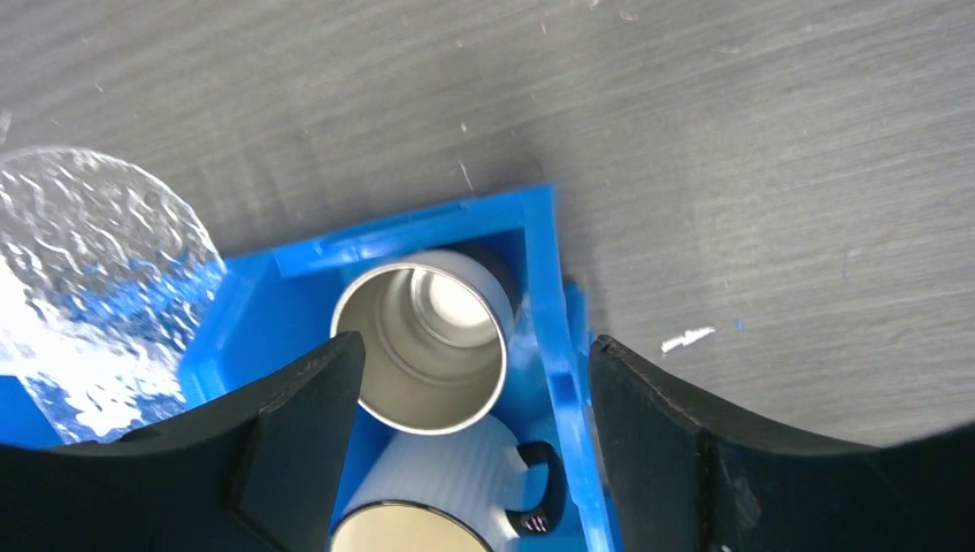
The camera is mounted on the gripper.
the mug at [424, 305] lateral position vs fingertips	Left 2.8 centimeters
sideways move to the white cup at [435, 495]	Left 1.8 centimeters
viewer distance to the white cup at [435, 495]	22.1 centimeters
